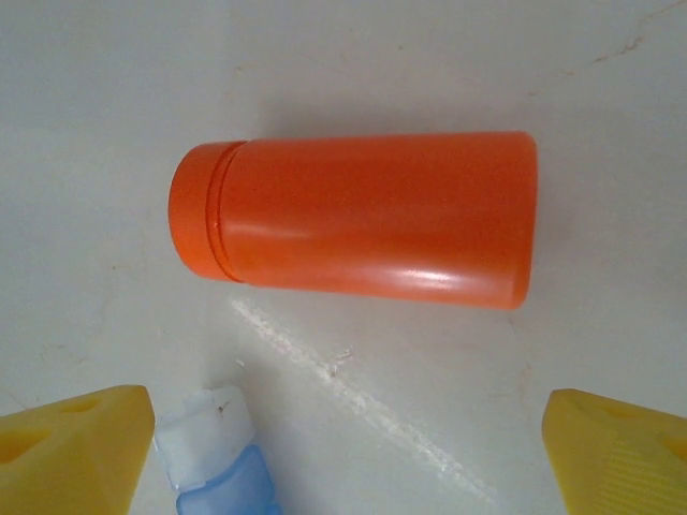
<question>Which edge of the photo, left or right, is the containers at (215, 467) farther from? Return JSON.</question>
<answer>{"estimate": "right"}</answer>
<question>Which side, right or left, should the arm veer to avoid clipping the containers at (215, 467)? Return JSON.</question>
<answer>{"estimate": "right"}</answer>
